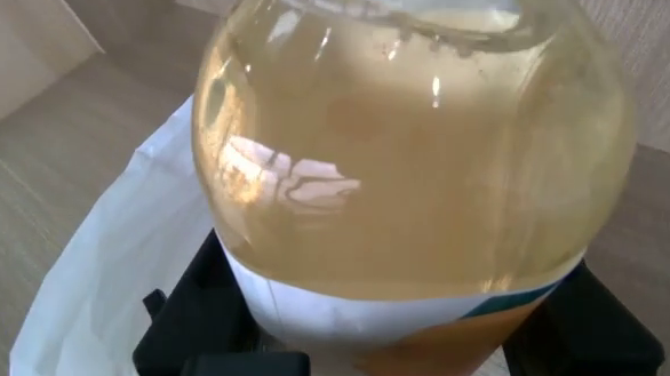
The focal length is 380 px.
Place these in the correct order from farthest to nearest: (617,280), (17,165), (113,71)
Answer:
(113,71), (17,165), (617,280)

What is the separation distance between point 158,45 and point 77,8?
0.343 ft

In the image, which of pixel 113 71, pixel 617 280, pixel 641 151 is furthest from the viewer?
pixel 113 71

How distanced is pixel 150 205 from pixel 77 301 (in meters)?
0.085

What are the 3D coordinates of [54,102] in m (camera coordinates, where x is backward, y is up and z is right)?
(-0.507, 0.117, -0.383)

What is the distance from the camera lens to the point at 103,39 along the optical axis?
1.790 feet

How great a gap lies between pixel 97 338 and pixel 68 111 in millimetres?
369

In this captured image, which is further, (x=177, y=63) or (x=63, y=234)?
(x=177, y=63)

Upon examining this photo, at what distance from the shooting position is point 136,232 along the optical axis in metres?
0.287

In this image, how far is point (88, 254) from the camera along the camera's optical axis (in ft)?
0.844

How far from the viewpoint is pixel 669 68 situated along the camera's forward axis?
270 millimetres

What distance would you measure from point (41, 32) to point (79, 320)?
450 mm

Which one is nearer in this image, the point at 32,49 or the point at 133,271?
the point at 133,271

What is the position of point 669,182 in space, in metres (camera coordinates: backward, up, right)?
(-0.309, 0.005, 0.280)

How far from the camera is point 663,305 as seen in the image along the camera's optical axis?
0.843ft

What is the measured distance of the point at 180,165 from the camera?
318mm

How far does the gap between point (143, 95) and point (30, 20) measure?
17.6 centimetres

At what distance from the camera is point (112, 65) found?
542mm

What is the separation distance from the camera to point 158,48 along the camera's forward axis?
1.806 ft

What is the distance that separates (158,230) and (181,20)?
0.429 m

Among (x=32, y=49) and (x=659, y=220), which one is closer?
(x=659, y=220)

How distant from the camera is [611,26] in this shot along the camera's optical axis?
0.272 metres

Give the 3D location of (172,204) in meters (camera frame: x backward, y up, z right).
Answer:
(-0.314, -0.014, -0.137)
